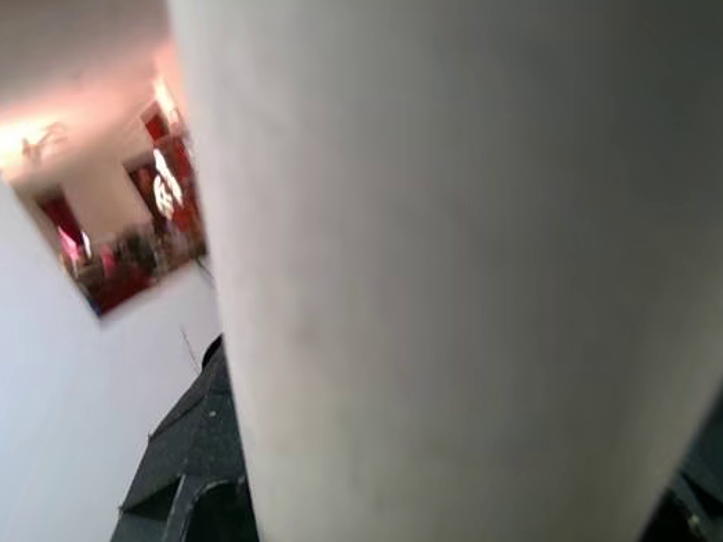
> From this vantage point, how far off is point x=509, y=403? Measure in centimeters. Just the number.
5.1
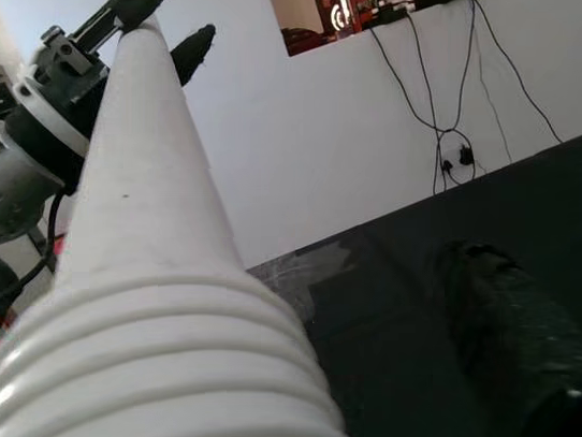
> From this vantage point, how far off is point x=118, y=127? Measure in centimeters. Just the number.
13.1
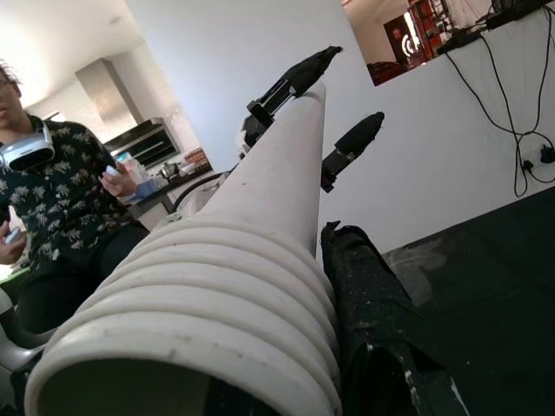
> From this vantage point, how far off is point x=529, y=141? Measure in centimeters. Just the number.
131.9
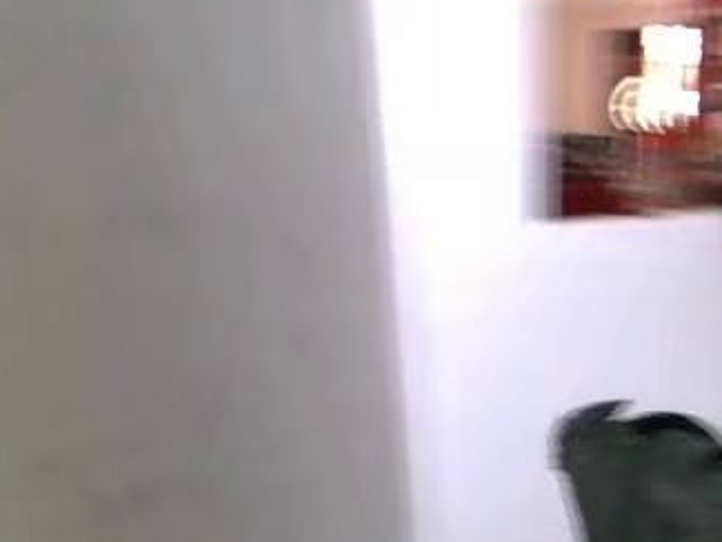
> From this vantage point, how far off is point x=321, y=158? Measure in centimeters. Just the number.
4.2
